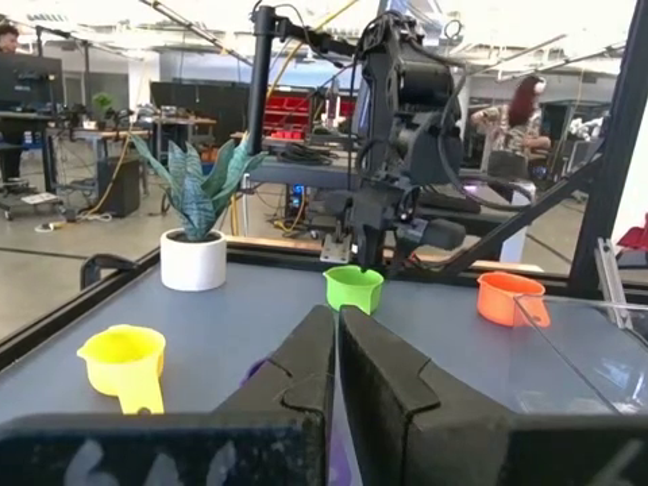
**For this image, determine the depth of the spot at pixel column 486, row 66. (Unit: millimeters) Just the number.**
4149

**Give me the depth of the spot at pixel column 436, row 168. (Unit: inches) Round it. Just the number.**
19

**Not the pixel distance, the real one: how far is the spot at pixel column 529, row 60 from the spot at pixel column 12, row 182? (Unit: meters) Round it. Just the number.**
5.34

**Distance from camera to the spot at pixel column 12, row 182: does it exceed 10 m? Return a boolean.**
false

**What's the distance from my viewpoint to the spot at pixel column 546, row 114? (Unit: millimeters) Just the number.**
4185

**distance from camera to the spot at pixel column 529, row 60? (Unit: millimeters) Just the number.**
4261

